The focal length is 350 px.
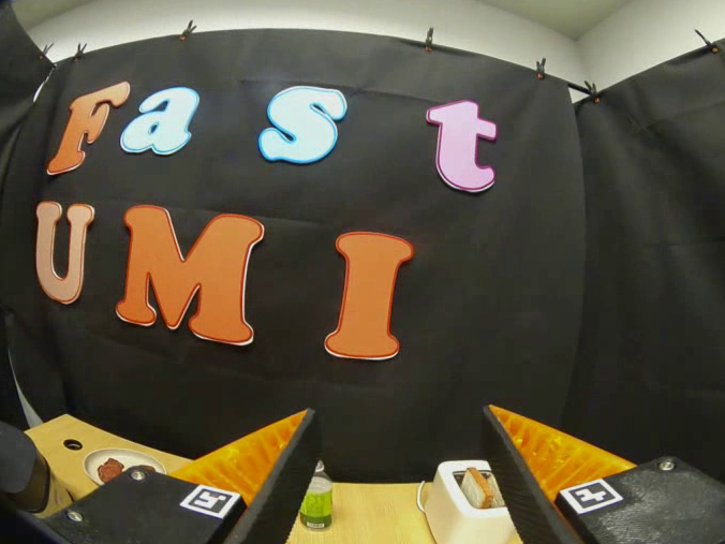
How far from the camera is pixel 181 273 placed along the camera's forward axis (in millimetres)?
683

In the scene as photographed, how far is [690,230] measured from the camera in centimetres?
51.0

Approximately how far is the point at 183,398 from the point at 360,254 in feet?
1.881

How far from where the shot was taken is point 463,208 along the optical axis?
2.522 ft

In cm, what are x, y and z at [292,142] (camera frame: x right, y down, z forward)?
(-16.6, -33.1, 72.0)

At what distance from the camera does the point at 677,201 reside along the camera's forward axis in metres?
0.550

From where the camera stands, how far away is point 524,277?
0.774 m

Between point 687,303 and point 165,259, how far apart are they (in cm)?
116.4

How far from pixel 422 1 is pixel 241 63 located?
195.7 centimetres

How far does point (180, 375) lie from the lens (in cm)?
68.7

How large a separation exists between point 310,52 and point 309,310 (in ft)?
2.513

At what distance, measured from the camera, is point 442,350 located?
2.413 ft

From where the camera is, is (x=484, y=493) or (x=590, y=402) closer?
(x=484, y=493)

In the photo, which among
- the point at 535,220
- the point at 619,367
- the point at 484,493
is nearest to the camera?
the point at 484,493

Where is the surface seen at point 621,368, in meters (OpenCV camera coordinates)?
(0.612, 0.274, 0.621)

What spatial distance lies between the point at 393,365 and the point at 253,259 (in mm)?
395

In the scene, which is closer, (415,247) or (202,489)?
(202,489)

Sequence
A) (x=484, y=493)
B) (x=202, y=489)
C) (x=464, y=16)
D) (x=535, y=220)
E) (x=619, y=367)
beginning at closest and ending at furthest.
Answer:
(x=202, y=489), (x=484, y=493), (x=619, y=367), (x=535, y=220), (x=464, y=16)

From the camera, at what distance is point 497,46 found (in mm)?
1764

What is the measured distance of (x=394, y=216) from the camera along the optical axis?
2.443 feet

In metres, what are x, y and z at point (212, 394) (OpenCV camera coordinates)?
(-0.349, 0.318, 0.692)

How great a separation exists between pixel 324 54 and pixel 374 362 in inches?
35.31

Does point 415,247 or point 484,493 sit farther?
point 415,247
